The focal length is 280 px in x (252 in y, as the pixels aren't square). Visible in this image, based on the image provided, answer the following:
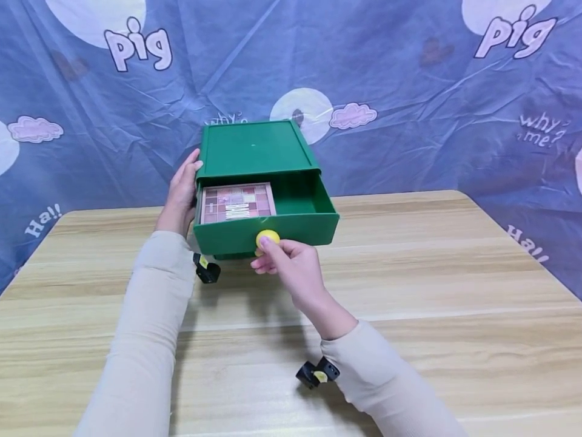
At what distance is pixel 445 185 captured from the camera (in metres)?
0.751

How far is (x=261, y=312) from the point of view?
0.468 metres

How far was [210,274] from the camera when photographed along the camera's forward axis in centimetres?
39.3

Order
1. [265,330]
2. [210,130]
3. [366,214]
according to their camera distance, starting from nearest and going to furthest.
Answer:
[265,330] → [210,130] → [366,214]

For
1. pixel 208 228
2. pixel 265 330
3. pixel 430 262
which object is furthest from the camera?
pixel 430 262

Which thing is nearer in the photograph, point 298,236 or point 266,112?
point 298,236

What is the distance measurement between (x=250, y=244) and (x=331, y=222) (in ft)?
0.368

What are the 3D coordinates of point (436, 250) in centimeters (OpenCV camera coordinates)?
(28.4, 6.9, 59.8)

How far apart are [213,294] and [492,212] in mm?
625

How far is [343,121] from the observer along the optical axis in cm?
59.4

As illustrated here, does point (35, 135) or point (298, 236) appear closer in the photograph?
point (298, 236)

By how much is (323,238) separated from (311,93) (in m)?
0.329

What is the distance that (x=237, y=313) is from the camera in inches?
18.24

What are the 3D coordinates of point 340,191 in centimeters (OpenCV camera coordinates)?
(12.0, -7.4, 72.0)

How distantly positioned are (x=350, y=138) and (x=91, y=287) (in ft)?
2.013

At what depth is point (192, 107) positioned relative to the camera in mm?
518

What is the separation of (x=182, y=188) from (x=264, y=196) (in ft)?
0.403

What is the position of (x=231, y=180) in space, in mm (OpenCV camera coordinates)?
(-92, -65, 426)

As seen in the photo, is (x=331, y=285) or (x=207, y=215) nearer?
(x=207, y=215)

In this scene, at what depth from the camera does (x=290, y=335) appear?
44.6 cm

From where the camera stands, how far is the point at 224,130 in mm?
527

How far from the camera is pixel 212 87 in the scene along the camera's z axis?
0.496 metres

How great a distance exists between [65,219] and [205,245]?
493 mm
